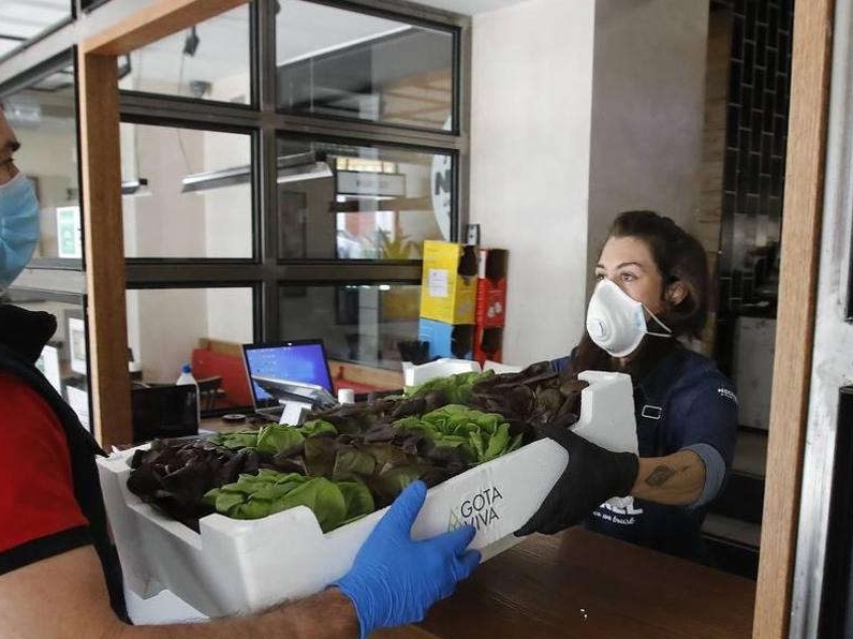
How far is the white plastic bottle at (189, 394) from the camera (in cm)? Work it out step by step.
Edge pixels: (182, 365), (197, 427)
Actual size ≈ 27.6 cm
Apparent size = √((197 − 182)² + (427 − 365)²) = 64 px
Focal length ≈ 830 px
Distance = focal length × actual size / apparent size = 830 × 27.6 / 64 = 357.9 cm
